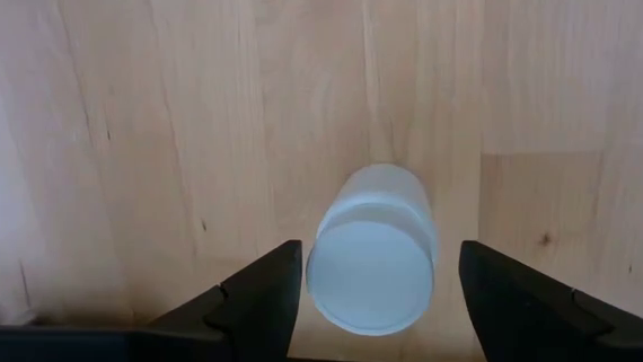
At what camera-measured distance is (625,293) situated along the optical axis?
147 millimetres

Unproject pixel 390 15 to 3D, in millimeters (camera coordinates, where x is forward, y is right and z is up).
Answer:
(143, 27, 64)

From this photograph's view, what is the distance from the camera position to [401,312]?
0.090 metres

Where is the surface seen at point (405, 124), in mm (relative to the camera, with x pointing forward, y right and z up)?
(150, 35, 23)

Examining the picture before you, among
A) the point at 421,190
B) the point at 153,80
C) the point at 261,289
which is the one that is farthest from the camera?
the point at 153,80

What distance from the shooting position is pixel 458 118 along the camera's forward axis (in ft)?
0.478

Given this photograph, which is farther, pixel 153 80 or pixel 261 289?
pixel 153 80

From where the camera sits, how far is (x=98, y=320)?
203 millimetres

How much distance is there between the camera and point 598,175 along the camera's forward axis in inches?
5.51

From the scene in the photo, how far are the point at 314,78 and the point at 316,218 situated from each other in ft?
0.200

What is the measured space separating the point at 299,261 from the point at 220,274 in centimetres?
9.5

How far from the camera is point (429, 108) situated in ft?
0.483

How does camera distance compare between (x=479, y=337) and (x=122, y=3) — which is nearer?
(x=479, y=337)

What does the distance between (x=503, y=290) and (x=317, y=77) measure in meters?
0.109

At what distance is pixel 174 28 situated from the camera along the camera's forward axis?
0.160 m

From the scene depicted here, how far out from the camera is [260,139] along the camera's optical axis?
6.43 inches

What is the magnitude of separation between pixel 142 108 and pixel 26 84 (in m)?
0.061

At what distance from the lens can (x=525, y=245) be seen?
0.151 metres

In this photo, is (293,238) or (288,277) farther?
(293,238)

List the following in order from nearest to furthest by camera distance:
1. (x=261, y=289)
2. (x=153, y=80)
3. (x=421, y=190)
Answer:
(x=261, y=289) → (x=421, y=190) → (x=153, y=80)

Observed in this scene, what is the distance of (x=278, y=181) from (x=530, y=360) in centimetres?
12.0

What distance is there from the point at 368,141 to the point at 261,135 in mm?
47

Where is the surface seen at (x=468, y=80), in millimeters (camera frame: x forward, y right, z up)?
(142, 58, 39)
